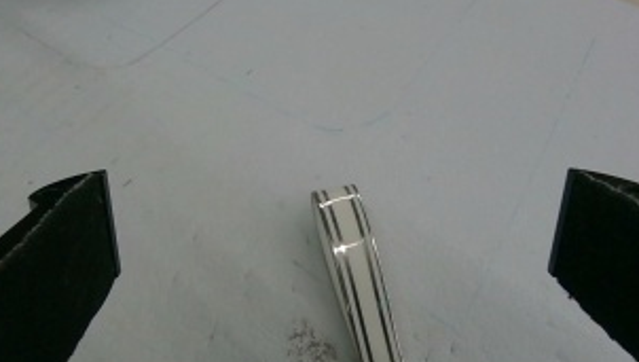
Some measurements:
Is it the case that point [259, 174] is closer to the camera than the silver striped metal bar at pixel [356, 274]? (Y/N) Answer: N
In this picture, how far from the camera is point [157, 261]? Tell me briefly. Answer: Relative to the camera, point [157, 261] sits at a depth of 18.0 centimeters.
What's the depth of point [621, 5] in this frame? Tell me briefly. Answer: The depth of point [621, 5] is 29.5 centimeters.
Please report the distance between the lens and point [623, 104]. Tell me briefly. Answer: Seen from the camera, point [623, 104] lies at a depth of 24.5 centimeters.
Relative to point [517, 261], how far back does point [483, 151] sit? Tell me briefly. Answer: Point [483, 151] is more remote from the camera than point [517, 261] by 3.1 centimeters.
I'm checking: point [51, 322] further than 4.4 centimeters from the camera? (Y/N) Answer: Y
